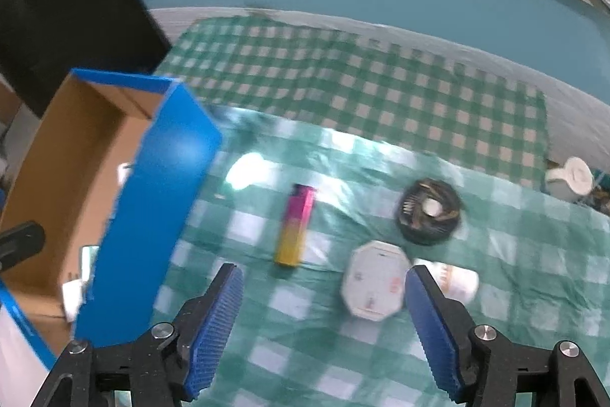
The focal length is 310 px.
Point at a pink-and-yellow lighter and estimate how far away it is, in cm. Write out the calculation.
Position in the image: (295, 232)
Edge pixels: (286, 266), (304, 185)
Span in the image = √((304 − 286)² + (266 − 185)²) = 83 px
True span ≈ 7.8 cm
Distance = focal length × true span / span in the image = 310 × 7.8 / 83 = 29.1 cm
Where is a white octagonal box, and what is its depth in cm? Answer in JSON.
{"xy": [375, 287], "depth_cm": 24.9}
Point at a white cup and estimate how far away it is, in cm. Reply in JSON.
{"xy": [570, 179], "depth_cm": 68.9}
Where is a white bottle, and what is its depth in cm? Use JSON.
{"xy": [457, 277], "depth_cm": 23.3}
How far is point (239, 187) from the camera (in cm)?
31.6
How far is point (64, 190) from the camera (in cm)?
32.3
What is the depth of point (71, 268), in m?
0.31
